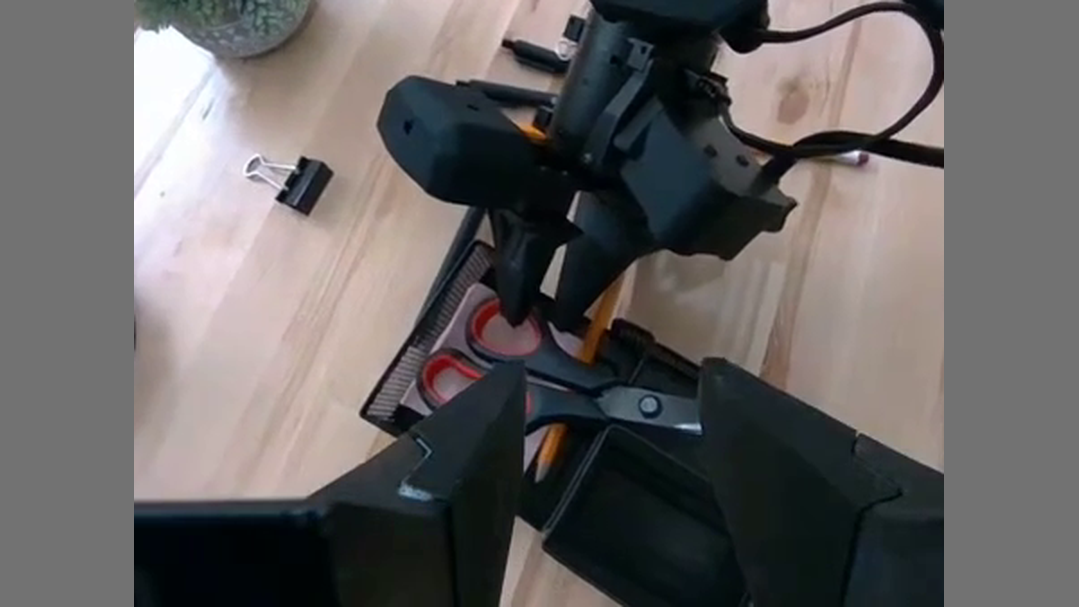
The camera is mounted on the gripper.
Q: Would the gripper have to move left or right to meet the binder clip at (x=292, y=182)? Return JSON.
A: {"value": "left"}
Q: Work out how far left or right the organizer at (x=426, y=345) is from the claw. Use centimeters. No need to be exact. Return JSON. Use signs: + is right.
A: {"right_cm": -8}
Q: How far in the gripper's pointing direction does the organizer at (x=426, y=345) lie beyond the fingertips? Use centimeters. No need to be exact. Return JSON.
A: {"value_cm": 16}
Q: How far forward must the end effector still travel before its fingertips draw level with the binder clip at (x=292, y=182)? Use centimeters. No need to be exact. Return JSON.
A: {"value_cm": 26}
